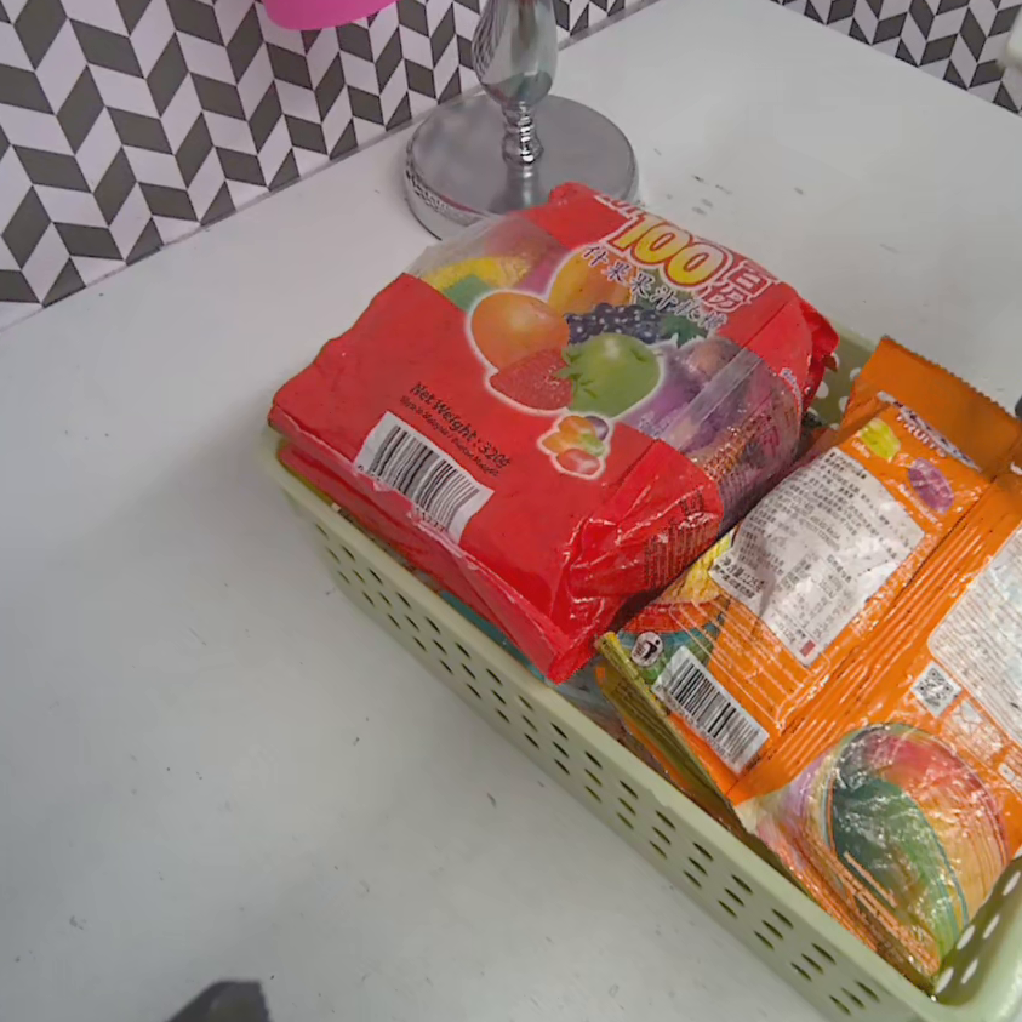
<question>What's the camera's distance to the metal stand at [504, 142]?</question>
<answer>About 51.5 cm.</answer>
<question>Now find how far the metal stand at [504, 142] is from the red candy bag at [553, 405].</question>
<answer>Roughly 30.6 cm.</answer>
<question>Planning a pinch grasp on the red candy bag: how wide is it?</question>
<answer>16.4 cm or so.</answer>
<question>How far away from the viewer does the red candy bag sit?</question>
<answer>The red candy bag sits about 27.9 cm away.</answer>
